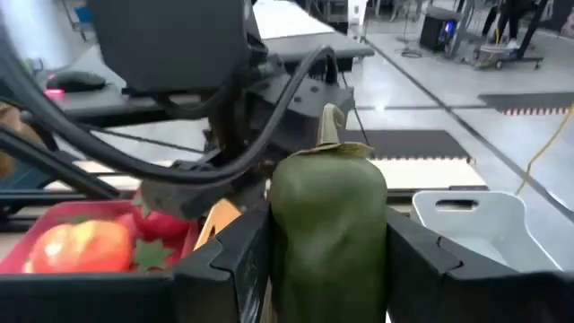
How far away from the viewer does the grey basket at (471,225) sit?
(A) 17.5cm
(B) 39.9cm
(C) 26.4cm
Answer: B
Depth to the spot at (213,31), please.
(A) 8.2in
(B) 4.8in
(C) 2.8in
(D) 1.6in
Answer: B
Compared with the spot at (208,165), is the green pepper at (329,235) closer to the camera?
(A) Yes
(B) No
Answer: A
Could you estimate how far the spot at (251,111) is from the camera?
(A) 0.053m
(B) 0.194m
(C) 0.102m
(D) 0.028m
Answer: B
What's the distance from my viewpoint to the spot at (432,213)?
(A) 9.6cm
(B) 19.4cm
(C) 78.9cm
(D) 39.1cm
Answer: D
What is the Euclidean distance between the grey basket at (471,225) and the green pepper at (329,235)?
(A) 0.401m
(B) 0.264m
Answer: A
